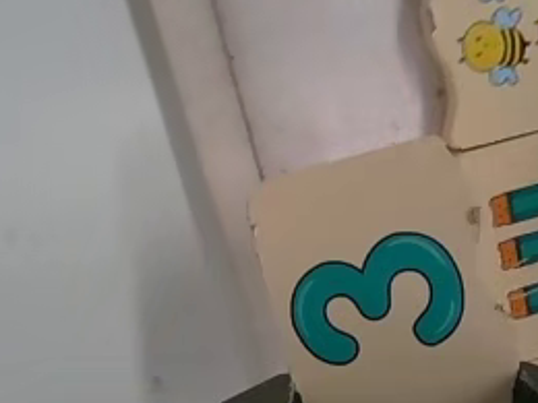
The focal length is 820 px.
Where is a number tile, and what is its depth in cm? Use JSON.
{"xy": [396, 342], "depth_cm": 9.6}
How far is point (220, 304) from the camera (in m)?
0.129
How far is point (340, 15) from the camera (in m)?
0.117
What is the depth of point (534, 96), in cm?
12.0
